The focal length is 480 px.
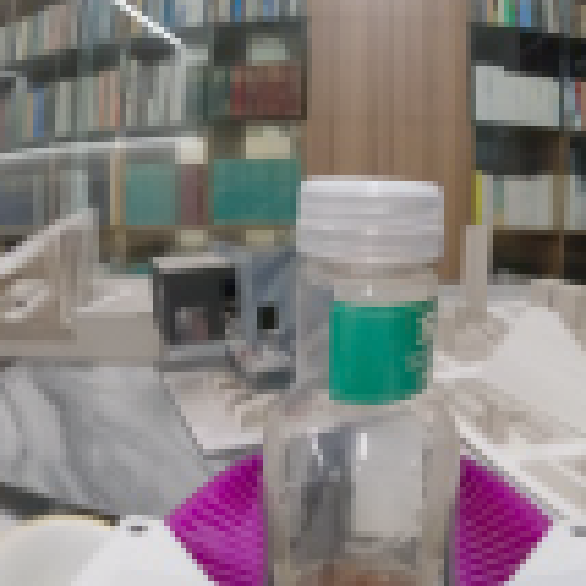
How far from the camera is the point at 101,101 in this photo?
217.4 centimetres

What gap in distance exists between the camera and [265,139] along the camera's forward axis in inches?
86.39

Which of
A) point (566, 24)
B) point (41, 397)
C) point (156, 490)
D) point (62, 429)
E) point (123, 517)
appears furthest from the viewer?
point (566, 24)

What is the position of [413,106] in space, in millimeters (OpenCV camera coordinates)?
(524, -834, 1982)

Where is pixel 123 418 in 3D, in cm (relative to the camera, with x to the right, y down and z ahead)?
(-22.5, 16.4, 58.5)

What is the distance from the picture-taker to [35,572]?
0.219 meters

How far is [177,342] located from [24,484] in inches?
10.66

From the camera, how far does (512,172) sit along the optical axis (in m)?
2.263

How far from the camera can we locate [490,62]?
2.180 metres

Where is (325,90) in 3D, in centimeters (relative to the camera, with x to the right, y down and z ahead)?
(13.0, -90.7, 201.7)

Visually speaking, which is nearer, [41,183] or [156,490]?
[156,490]

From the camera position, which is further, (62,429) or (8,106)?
(8,106)

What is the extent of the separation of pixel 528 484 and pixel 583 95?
2186 millimetres

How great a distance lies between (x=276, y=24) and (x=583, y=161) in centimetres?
176.5

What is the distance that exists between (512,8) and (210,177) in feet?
5.472

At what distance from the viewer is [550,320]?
2.053 ft

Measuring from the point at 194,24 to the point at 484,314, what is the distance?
1933 mm

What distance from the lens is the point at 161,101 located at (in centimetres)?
213.6

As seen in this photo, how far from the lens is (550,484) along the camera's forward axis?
0.392 m

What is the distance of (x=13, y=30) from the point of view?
2.154 metres

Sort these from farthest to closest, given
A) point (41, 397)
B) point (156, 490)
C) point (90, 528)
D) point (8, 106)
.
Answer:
1. point (8, 106)
2. point (41, 397)
3. point (156, 490)
4. point (90, 528)

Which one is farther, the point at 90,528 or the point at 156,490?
the point at 156,490

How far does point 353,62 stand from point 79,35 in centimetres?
149.2
